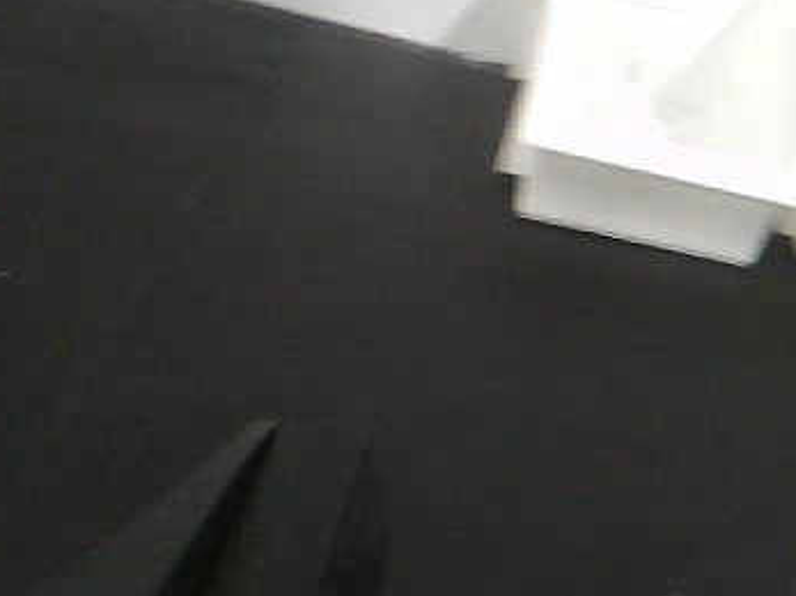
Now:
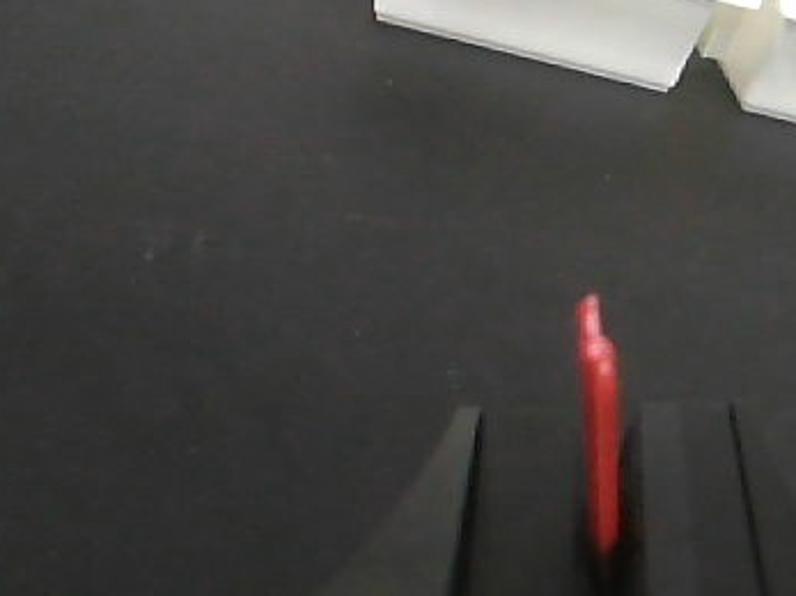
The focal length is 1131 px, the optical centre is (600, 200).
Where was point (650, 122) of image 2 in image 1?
[731, 295]
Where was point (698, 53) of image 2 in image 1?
[771, 232]
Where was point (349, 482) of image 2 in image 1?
[489, 577]
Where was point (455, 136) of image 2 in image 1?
[575, 314]
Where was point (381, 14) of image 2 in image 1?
[522, 213]
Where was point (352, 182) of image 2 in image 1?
[499, 355]
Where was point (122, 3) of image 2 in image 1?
[345, 216]
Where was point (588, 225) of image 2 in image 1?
[670, 386]
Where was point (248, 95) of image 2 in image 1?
[430, 287]
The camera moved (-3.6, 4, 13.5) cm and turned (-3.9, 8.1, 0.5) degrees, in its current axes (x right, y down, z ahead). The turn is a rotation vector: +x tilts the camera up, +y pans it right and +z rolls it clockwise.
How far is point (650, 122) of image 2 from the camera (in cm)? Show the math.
Same point in image 1: (731, 295)
Lens distortion: small
Corrected for the turn = (731, 295) rotated by (3.9, -8.1, -0.5) degrees = (571, 217)
Shift in y = 217 − 122 = 95 px
Pixels from centre = 217 − 200 = 17 px
Depth = (focal length × move down − pixels from centre × move ahead) / shift = (1131 × 4 − 17 × 13.5) / 95 = (4524 − 229.5) / 95 = 4294.5 / 95 = 45.2 cm
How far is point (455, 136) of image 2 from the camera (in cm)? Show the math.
Same point in image 1: (575, 314)
Lens distortion: small
Corrected for the turn = (575, 314) rotated by (3.9, -8.1, -0.5) degrees = (415, 238)
Shift in y = 238 − 136 = 102 px
Pixels from centre = 238 − 200 = 38 px
Depth = (focal length × move down − pixels from centre × move ahead) / shift = (1131 × 4 − 38 × 13.5) / 102 = (4524 − 513) / 102 = 4011 / 102 = 39.3 cm
